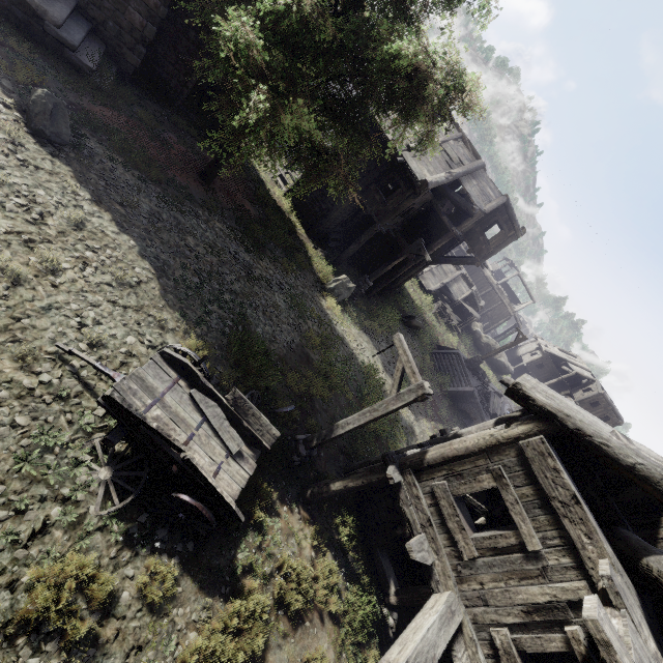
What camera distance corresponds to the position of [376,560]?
31.2 feet

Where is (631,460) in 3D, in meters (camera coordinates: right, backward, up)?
(4.50, -4.97, -1.93)

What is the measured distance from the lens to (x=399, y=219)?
62.4 feet

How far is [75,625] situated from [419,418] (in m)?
16.5

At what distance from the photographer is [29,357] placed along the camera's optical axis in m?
5.29

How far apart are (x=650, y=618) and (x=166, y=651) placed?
23.4ft

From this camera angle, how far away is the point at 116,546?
5.00 meters

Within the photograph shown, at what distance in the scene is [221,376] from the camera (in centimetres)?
839

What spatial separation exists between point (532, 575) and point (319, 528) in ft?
15.5

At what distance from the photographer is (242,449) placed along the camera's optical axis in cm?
693

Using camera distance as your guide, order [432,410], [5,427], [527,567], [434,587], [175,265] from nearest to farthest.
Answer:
[5,427] → [527,567] → [434,587] → [175,265] → [432,410]

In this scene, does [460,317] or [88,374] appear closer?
[88,374]

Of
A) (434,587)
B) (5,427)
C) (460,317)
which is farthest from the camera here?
(460,317)

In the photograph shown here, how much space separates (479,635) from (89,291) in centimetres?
997

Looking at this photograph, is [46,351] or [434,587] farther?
[434,587]

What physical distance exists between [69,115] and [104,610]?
39.2ft

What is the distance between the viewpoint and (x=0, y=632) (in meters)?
3.73

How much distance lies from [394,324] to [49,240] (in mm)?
18854

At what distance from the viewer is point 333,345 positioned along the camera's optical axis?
14344 mm

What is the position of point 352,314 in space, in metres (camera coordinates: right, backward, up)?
(1.17, -18.27, 0.94)

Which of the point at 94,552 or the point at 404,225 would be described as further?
the point at 404,225

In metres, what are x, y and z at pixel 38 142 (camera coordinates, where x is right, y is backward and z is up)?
(-7.13, -8.08, 4.61)

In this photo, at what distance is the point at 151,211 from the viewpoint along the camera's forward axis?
32.4 ft
